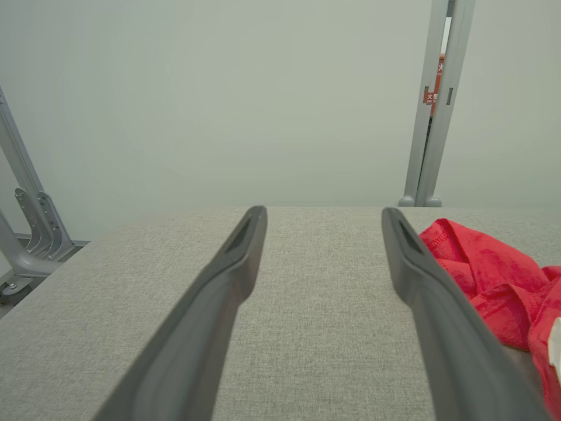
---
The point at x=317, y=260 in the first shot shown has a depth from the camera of thirty centimetres.
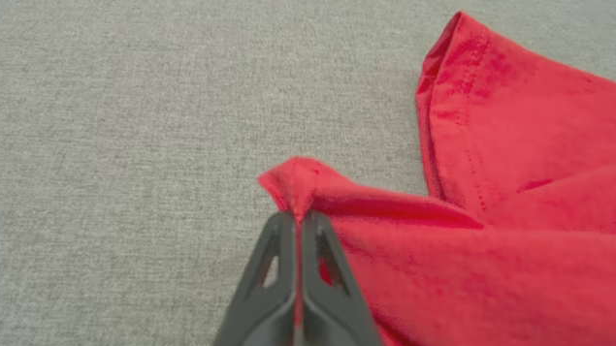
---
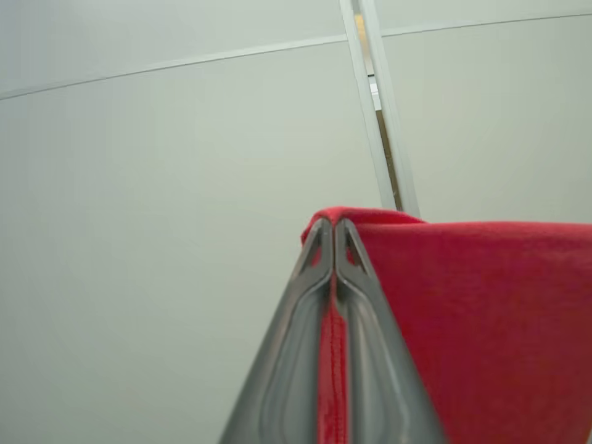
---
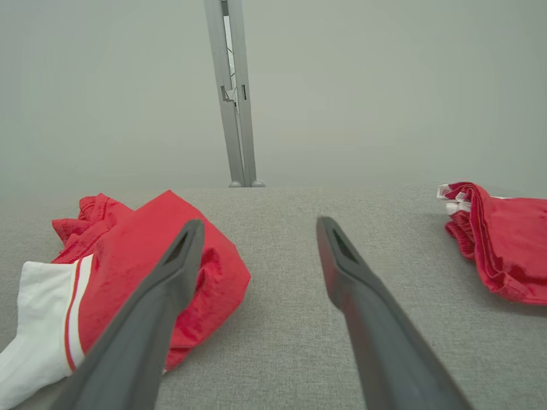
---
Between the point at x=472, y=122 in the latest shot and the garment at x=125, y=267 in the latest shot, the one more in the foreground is the garment at x=125, y=267 in the latest shot.
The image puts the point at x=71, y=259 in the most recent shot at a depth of twenty-eight centimetres.
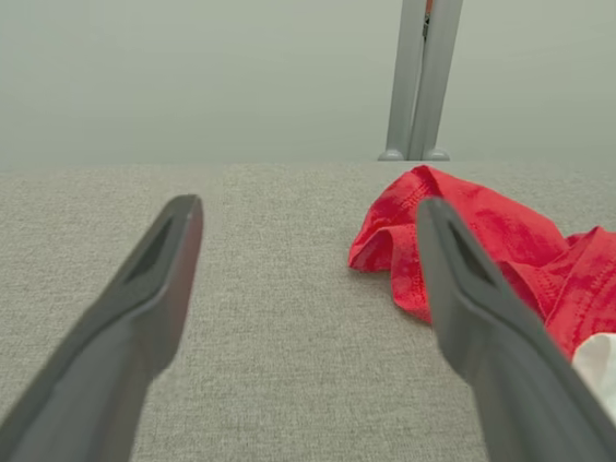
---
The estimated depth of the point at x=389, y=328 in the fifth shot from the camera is twenty-eight centimetres.
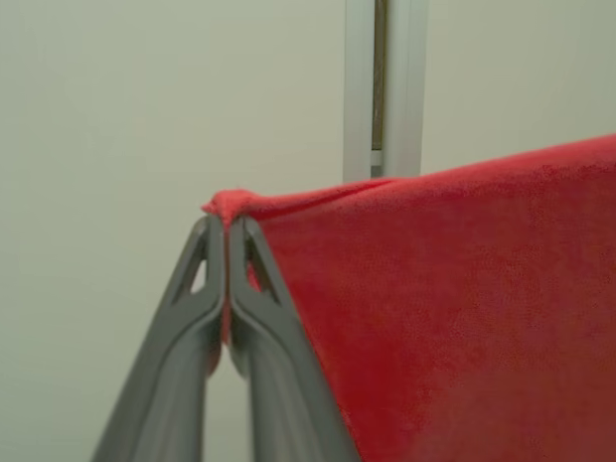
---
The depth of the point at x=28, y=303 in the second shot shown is thirteen centimetres.
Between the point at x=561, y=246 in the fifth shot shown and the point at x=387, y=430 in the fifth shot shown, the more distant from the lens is the point at x=561, y=246 in the fifth shot shown.
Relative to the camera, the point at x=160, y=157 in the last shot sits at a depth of forty-five centimetres.
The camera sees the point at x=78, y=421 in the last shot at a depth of forty-seven centimetres.
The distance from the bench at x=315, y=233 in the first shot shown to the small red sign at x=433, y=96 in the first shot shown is forty-four centimetres.
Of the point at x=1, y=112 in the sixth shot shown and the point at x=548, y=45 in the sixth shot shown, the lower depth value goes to the point at x=1, y=112 in the sixth shot shown.
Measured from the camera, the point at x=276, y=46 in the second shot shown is twenty-four centimetres away.
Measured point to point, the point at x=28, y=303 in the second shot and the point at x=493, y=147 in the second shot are seventeen centimetres apart.
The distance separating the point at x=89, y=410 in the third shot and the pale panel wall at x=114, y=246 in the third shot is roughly thirty-seven centimetres.
